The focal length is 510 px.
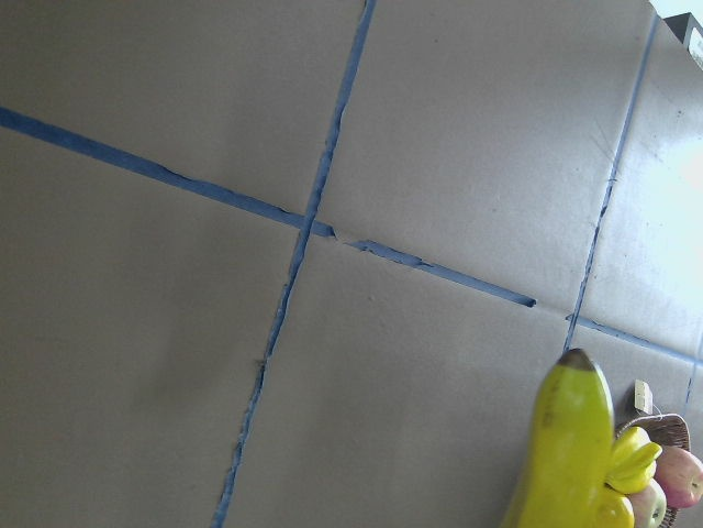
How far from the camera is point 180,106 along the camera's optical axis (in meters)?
0.325

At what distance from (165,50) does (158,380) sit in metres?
0.211

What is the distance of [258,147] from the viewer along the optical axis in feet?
1.179

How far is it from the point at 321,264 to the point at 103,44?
20.5 centimetres

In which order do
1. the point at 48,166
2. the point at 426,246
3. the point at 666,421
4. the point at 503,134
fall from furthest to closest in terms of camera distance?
the point at 666,421, the point at 503,134, the point at 426,246, the point at 48,166

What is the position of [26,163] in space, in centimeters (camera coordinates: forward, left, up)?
(28.2, 18.0, 5.7)

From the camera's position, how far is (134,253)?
32.1 cm

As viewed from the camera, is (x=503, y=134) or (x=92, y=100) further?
(x=503, y=134)

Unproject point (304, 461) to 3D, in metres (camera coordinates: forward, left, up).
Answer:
(0.418, 0.038, -0.159)

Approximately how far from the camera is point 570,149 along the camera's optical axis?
57.3 cm

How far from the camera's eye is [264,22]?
35.0 centimetres

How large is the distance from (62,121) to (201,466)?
24.5 cm

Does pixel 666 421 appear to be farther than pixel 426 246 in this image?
Yes

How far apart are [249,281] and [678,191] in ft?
2.206

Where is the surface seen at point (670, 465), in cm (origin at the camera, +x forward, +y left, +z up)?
(71.7, -44.9, -28.0)

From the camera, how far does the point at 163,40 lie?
31.4 cm

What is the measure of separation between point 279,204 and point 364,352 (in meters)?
0.150

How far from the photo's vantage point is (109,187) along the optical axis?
308 millimetres

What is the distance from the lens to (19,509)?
0.989ft

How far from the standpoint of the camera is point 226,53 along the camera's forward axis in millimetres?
338

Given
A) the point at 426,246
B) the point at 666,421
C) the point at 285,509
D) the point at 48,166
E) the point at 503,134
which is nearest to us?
the point at 48,166

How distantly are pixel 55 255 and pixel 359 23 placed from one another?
272 mm

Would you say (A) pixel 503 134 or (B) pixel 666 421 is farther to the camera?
(B) pixel 666 421
